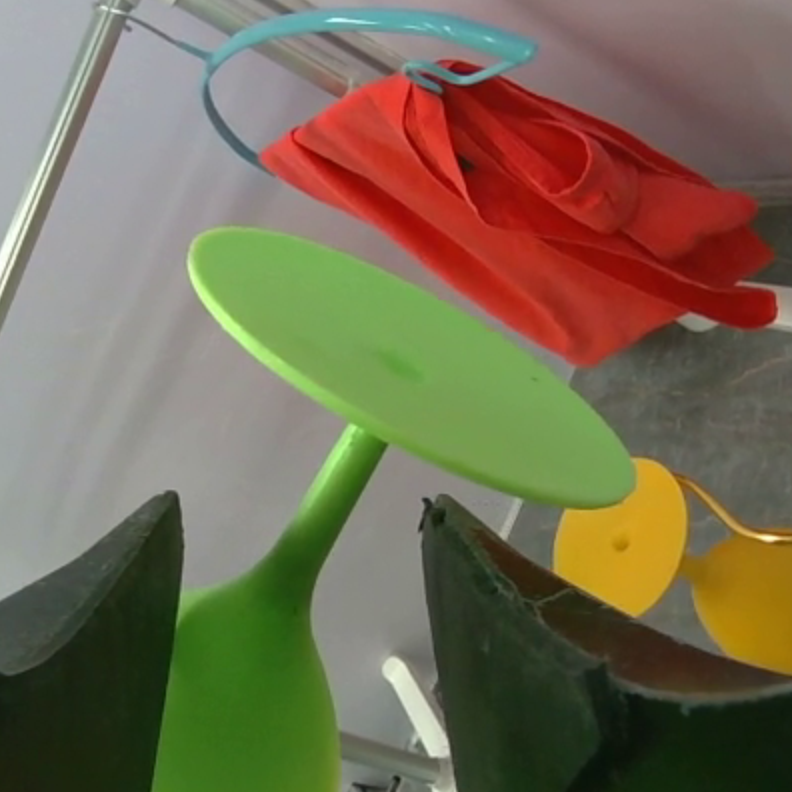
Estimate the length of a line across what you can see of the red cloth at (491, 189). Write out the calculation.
Physical size ≈ 32.4 cm
Edges: (332, 105), (750, 327)
Size in the image = √((750 - 332)² + (327 - 105)²) = 473 px
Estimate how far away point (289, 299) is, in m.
0.125
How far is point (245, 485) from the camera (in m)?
0.808
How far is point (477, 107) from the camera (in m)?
0.428
